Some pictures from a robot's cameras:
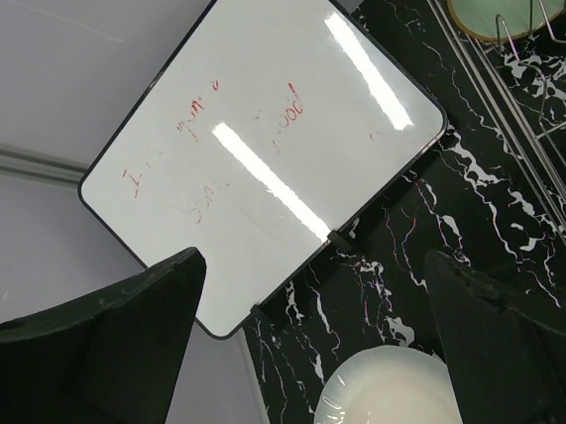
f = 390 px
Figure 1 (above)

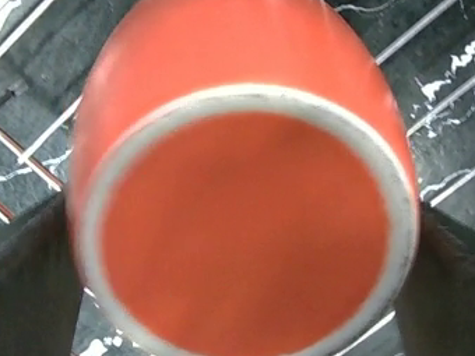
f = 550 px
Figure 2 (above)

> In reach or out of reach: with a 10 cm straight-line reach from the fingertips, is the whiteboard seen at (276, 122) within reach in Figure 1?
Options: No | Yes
No
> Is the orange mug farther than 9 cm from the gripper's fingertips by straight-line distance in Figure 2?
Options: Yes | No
No
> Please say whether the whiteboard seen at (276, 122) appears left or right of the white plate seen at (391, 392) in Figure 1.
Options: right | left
left
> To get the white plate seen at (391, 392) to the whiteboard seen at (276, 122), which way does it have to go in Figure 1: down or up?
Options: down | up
up
